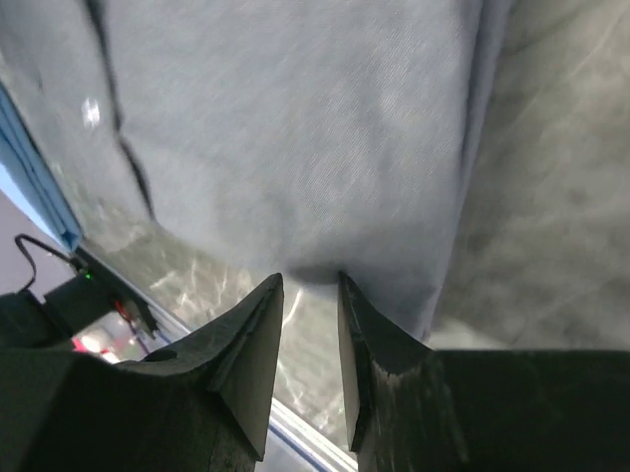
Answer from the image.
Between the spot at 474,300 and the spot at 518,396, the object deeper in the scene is the spot at 474,300.
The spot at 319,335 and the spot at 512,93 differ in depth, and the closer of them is the spot at 512,93.
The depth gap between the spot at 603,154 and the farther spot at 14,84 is 24 cm.
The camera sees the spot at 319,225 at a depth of 13 cm.
